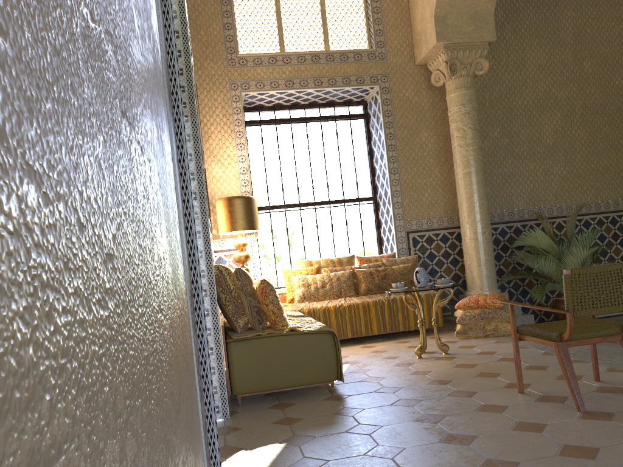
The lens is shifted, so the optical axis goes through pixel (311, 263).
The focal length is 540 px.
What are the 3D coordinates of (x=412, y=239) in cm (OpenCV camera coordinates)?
(207, -50, 1107)

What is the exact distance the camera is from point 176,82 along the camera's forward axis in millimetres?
2056

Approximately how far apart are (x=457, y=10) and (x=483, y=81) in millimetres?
1827

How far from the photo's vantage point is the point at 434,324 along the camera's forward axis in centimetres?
765

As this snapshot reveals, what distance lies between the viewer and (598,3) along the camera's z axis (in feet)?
39.0

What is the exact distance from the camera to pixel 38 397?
0.34 meters

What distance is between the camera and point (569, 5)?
1175 centimetres

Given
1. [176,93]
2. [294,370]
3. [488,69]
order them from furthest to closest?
[488,69], [294,370], [176,93]

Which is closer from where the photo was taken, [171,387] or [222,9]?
[171,387]

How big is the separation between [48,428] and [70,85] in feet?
1.05

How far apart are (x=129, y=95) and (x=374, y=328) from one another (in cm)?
882

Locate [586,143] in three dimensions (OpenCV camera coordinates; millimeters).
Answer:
(5998, -2617, 11763)

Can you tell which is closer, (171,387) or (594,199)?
(171,387)

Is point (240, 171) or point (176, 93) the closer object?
point (176, 93)

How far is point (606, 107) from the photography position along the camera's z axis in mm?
11863

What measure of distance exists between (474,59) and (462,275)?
427cm

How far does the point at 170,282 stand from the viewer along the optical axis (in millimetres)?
1253

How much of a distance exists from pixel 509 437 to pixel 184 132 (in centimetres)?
339

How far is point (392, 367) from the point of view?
714 centimetres

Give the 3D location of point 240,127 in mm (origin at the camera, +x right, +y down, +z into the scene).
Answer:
(-1386, -2664, 10533)

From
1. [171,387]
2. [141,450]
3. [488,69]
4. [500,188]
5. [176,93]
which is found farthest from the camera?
[500,188]

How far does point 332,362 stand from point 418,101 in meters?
7.07

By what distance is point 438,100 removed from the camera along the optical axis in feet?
36.8
